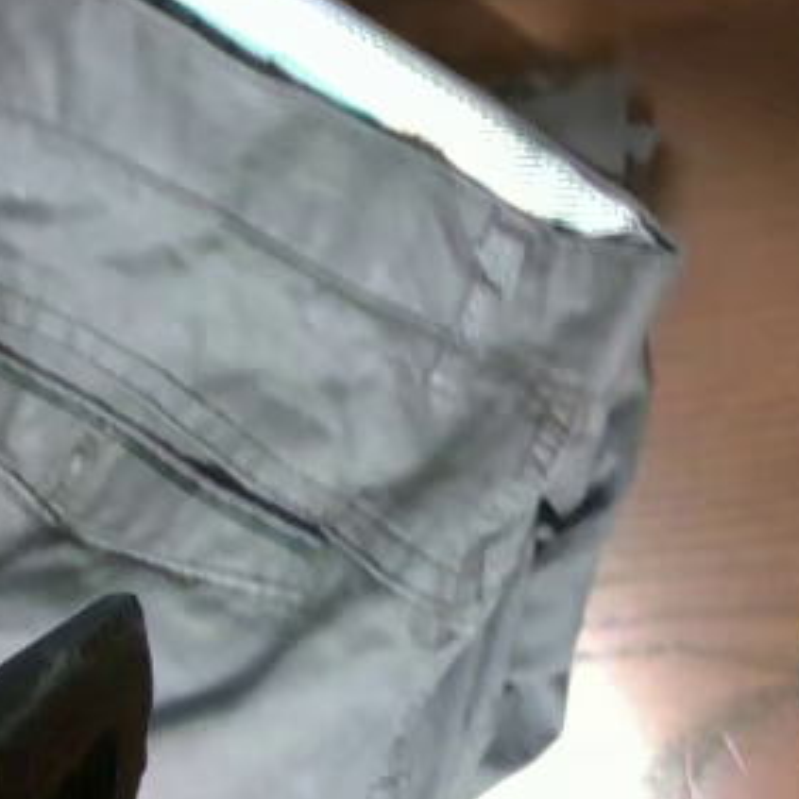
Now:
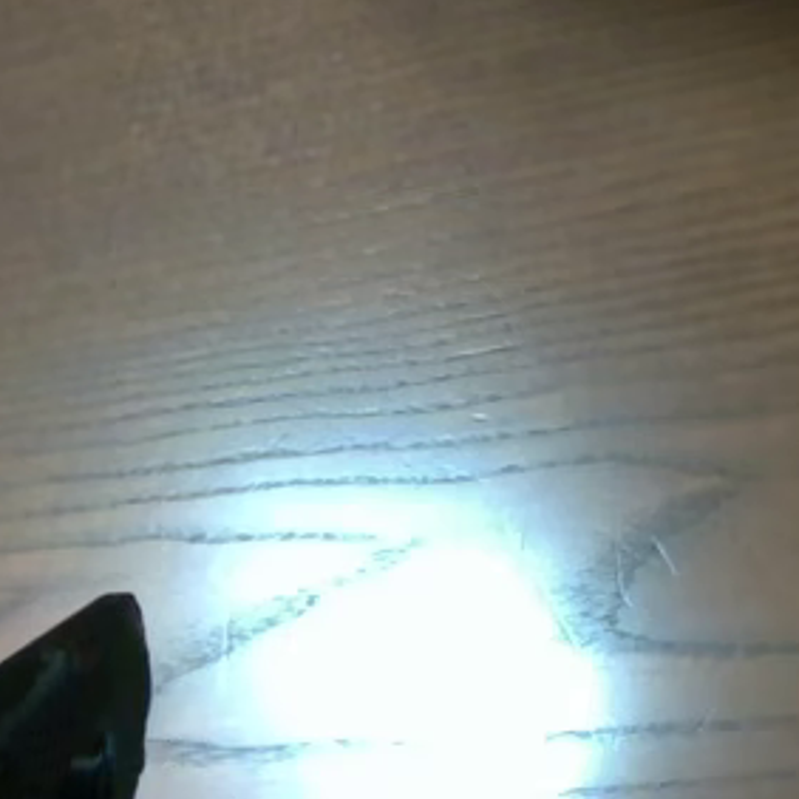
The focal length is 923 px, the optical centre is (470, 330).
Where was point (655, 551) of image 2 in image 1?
[723, 744]
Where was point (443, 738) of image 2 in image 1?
out of view
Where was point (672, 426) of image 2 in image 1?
[741, 621]
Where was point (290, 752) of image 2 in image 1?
out of view
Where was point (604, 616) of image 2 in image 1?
out of view
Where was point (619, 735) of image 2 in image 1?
out of view
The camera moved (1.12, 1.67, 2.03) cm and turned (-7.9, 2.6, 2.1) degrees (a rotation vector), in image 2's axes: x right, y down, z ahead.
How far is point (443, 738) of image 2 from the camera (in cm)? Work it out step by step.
Match in image 1: out of view, so can't triangulate
Depth by eye ≈ 25.9 cm
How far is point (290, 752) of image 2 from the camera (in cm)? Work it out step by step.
Match in image 1: out of view, so can't triangulate
Depth by eye ≈ 26.1 cm
